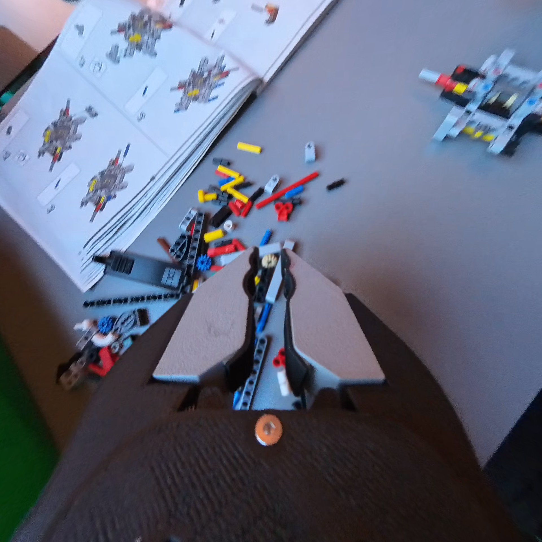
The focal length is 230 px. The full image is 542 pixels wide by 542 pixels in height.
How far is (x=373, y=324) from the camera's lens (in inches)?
3.17

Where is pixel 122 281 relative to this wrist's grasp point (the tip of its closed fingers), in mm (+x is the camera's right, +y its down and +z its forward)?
(-138, 25, 60)

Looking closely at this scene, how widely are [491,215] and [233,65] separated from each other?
26.7cm

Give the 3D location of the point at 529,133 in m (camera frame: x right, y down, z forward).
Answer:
(0.216, -0.115, 0.190)

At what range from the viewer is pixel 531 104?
171mm

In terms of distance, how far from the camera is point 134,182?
222mm

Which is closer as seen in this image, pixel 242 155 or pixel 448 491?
pixel 448 491

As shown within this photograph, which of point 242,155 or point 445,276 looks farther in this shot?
point 242,155

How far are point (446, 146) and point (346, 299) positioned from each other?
20.1cm

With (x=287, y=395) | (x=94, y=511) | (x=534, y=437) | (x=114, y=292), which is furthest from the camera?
(x=534, y=437)

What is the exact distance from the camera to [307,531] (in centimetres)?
3.8

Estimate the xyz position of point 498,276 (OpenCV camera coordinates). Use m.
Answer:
(0.174, 0.004, 0.174)

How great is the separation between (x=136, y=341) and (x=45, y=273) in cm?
23.2

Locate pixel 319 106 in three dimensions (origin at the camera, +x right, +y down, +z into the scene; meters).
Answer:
(0.047, -0.160, 0.220)

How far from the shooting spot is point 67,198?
0.232 meters

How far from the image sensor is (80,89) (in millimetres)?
241

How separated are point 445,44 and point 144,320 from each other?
378mm

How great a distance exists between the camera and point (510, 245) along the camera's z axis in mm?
177

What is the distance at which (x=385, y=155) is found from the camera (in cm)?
20.3

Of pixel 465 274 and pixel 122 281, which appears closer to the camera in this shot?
pixel 465 274

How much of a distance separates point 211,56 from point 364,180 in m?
0.199

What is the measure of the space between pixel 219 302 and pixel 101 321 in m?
0.172

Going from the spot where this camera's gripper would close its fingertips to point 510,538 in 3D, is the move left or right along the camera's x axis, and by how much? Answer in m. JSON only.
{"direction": "right", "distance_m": 0.042}

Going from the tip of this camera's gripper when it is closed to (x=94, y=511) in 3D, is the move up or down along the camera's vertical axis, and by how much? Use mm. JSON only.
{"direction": "down", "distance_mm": 57}

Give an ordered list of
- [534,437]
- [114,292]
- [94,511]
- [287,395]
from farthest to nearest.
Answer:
[534,437] > [114,292] > [287,395] > [94,511]

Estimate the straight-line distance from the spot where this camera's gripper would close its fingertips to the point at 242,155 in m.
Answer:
0.122

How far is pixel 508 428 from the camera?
15.6 cm
